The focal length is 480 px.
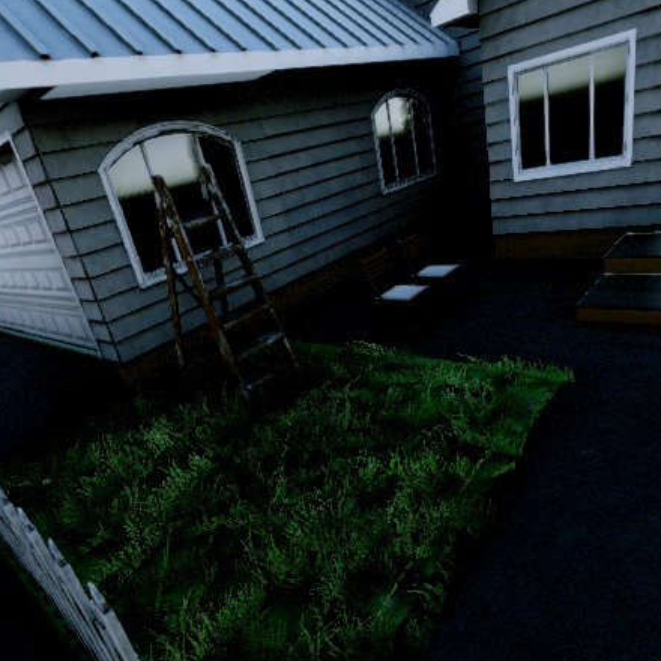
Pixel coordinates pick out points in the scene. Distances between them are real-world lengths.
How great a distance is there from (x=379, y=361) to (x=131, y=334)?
9.21 ft

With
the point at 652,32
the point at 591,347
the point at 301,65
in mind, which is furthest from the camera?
the point at 301,65

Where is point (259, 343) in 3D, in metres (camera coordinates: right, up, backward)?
(-0.70, -0.13, -4.56)

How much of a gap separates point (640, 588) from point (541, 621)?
1.61 feet

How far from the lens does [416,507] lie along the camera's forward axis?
2990 mm

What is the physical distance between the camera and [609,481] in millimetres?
2937

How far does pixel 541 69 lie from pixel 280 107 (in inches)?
131

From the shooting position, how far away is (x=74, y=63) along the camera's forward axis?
4292 millimetres

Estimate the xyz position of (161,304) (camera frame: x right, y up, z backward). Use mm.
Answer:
(-2034, 303, -5626)

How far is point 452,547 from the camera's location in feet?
8.59

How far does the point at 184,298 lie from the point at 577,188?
5.16 metres

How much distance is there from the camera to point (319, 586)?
2.64 m

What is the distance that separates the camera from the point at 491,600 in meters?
2.37

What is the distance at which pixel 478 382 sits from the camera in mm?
4075

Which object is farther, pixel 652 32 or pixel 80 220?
pixel 652 32

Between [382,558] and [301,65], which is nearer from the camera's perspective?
[382,558]

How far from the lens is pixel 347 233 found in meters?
8.17

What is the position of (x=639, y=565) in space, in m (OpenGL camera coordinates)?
(1.49, -1.15, -2.39)

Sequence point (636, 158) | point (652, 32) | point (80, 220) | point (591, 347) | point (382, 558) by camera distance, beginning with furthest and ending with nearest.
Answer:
point (636, 158), point (652, 32), point (80, 220), point (591, 347), point (382, 558)

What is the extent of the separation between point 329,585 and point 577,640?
3.83 feet

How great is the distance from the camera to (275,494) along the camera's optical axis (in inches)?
132

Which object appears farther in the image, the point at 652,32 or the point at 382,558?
the point at 652,32

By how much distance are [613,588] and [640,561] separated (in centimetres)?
23
